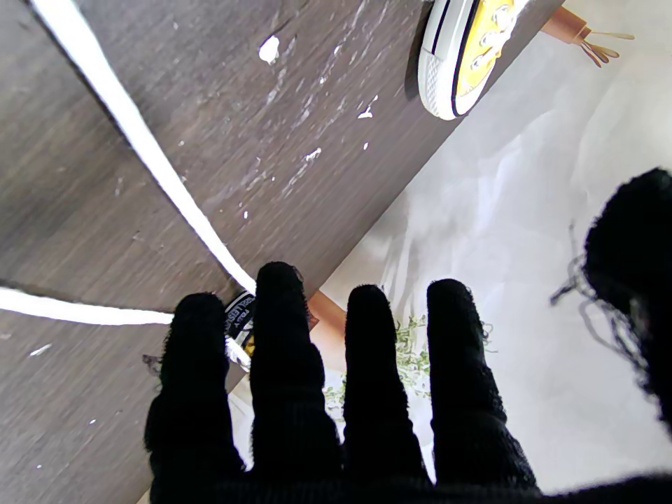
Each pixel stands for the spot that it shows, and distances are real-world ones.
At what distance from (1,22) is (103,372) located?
0.210 meters

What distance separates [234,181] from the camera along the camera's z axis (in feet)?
0.693

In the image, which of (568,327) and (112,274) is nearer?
(112,274)

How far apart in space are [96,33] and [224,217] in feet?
0.416

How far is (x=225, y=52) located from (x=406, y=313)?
1.614ft

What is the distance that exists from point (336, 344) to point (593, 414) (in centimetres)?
38.9

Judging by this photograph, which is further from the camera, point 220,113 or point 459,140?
point 459,140

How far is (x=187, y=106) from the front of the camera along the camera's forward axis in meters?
0.149

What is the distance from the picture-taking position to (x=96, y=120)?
0.420ft

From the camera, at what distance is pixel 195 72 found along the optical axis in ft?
0.466

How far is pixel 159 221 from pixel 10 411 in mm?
122

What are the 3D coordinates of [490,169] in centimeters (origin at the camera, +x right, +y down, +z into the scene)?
(26.5, -14.0, 64.7)

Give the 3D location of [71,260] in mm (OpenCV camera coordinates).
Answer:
(-109, 4, 160)

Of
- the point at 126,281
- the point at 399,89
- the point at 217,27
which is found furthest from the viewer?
the point at 399,89

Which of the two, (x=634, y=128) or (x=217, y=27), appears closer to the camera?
(x=217, y=27)

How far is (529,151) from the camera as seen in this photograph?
25.81 inches

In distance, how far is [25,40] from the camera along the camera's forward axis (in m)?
0.098

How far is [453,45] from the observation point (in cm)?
27.9

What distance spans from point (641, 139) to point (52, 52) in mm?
816

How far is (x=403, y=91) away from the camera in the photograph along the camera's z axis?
1.096 feet

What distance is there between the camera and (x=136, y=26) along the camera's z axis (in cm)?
11.3

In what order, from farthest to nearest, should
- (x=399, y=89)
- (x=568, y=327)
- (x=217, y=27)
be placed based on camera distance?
(x=568, y=327) → (x=399, y=89) → (x=217, y=27)

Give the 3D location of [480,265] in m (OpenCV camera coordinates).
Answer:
(0.230, 0.022, 0.600)
